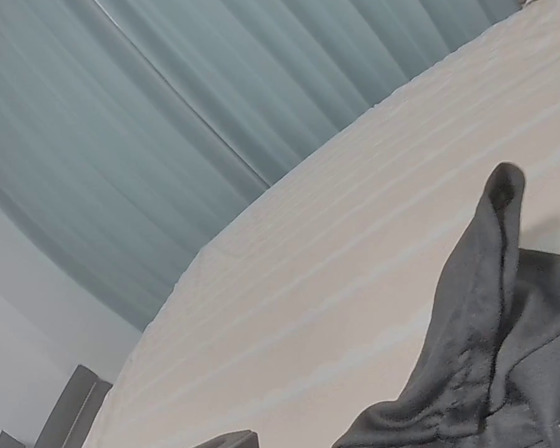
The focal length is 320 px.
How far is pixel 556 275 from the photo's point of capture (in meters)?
0.100

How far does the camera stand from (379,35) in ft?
3.822

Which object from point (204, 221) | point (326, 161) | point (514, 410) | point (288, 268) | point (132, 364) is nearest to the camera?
point (514, 410)

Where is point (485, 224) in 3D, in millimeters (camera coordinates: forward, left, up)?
(115, -83, 2)

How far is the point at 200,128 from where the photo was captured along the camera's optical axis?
1552 millimetres

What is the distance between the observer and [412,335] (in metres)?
0.172

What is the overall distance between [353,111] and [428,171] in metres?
1.096

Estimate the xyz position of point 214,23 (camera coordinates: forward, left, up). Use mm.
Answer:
(1304, 312, 817)

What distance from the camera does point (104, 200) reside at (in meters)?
1.899

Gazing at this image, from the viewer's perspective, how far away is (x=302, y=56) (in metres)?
1.284

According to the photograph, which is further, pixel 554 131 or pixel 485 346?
pixel 554 131

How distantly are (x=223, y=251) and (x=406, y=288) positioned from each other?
32.13 inches

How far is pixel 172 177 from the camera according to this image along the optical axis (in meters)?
1.720

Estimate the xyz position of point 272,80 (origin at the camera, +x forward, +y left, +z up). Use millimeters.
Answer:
(1365, 55, 597)

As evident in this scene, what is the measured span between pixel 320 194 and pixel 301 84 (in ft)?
2.976

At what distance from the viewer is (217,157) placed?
160.1cm

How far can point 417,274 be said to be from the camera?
21.1 cm

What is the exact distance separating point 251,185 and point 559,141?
1.486m

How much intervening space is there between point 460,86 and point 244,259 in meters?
0.517

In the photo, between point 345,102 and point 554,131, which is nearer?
point 554,131

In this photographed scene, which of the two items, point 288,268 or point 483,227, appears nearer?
point 483,227

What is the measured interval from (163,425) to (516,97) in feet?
1.974

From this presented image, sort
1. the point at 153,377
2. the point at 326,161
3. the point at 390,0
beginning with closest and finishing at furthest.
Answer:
1. the point at 153,377
2. the point at 326,161
3. the point at 390,0
